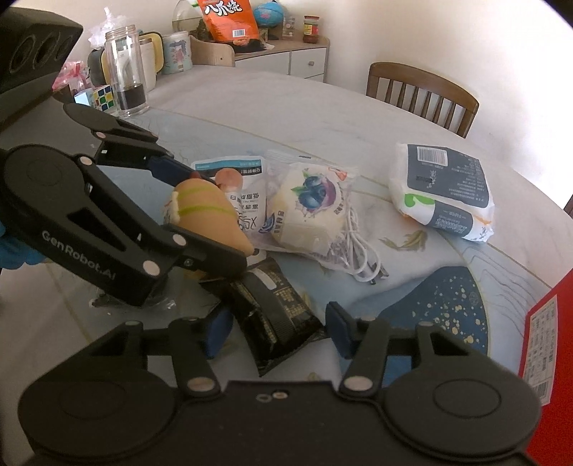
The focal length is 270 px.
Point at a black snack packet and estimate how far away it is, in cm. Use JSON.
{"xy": [277, 322], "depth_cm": 14.1}
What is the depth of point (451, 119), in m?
0.824
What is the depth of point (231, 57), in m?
0.610
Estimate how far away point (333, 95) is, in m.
0.468
